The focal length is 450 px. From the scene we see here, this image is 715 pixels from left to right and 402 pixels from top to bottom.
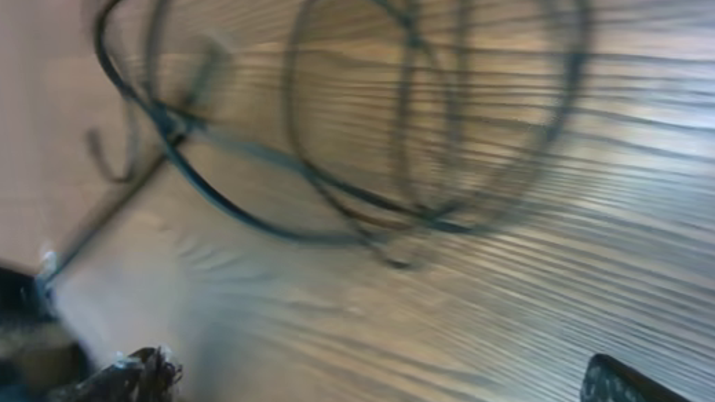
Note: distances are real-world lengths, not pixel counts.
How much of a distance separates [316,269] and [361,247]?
1.84 inches

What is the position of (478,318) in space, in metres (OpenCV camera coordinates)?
(0.060, 0.058, 0.217)

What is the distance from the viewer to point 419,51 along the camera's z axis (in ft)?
0.754

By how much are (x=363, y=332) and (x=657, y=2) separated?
0.220 meters

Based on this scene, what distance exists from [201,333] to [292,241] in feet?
0.580

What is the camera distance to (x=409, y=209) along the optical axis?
0.242 m

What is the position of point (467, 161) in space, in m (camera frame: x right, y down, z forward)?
(0.054, -0.019, 0.215)

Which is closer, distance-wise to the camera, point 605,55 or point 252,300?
point 605,55

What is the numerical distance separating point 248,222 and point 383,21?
0.187m

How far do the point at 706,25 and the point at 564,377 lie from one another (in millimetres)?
147

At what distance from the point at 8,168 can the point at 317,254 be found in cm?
70.2

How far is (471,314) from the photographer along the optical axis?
0.219 meters

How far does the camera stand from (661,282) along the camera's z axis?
0.525 ft

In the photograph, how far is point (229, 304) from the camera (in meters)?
0.385

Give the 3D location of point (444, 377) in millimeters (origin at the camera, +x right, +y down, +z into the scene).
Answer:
(46, 94, 233)

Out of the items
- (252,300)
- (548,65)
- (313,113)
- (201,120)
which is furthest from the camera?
(201,120)

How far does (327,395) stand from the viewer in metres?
0.304

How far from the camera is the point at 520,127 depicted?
19.5cm

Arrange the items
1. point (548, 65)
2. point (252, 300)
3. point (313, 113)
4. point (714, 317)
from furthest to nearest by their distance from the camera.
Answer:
1. point (252, 300)
2. point (313, 113)
3. point (548, 65)
4. point (714, 317)

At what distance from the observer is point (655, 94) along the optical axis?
0.158 metres

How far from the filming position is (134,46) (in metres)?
0.478

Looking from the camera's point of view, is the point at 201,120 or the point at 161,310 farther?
the point at 161,310

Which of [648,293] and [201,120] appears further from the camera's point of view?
[201,120]
